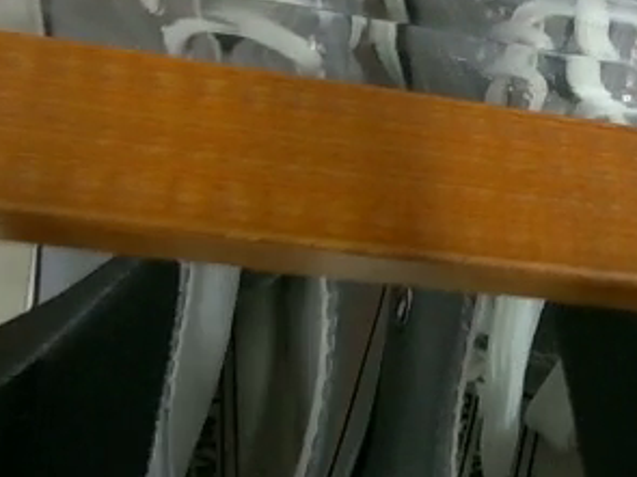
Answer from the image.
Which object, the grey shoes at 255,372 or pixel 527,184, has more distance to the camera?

the grey shoes at 255,372

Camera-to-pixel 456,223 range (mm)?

approx. 87 millimeters

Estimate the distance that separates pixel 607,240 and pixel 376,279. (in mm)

approx. 25 millimeters

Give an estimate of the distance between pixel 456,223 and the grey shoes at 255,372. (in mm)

approx. 91 millimeters

